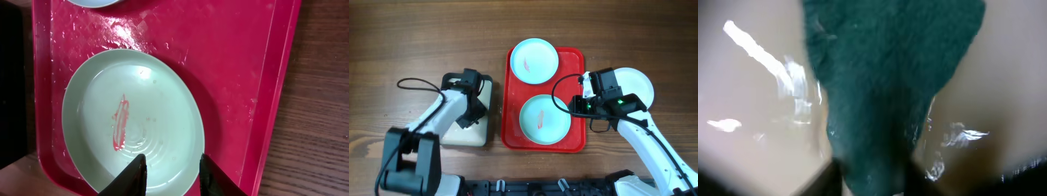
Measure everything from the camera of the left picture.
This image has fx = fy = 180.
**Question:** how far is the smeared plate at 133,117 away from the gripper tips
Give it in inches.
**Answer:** 5.0 inches

